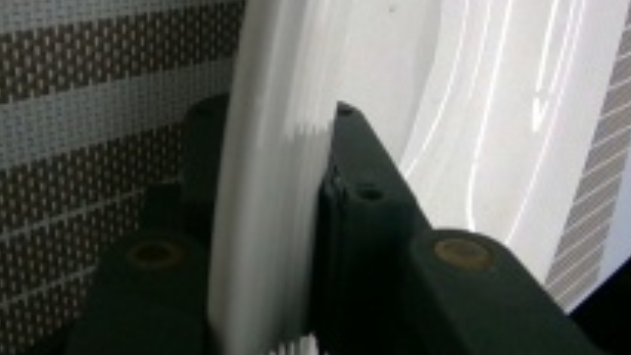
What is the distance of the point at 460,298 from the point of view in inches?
2.78

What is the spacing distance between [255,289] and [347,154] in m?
0.03

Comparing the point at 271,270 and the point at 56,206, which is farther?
the point at 56,206

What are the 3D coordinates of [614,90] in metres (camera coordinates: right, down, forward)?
(0.125, -0.038, 0.304)

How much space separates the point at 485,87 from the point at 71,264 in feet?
0.48

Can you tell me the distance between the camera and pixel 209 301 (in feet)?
0.23

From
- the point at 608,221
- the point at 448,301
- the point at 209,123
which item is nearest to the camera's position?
the point at 448,301

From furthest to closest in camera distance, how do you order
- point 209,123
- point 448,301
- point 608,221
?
point 608,221, point 209,123, point 448,301

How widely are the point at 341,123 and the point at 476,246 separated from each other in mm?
29

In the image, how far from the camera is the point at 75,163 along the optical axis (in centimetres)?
11.3

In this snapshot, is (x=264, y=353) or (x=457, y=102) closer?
(x=264, y=353)

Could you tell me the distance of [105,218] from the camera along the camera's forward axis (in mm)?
122

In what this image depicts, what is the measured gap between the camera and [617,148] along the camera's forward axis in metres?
0.33

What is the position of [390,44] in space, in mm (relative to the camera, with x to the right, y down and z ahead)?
(20, -36, 181)

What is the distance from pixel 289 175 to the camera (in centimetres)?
7.3

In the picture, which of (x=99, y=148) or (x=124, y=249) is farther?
(x=99, y=148)

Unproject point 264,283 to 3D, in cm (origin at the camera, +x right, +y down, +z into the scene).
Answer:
(-0.6, 1.1, 7.3)

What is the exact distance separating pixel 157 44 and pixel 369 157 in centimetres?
5.1

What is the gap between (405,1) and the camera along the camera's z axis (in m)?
0.18

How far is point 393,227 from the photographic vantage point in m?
0.08

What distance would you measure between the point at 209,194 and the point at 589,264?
1.028ft

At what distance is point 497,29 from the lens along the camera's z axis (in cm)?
21.4

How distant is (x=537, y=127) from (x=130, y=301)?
0.19 m
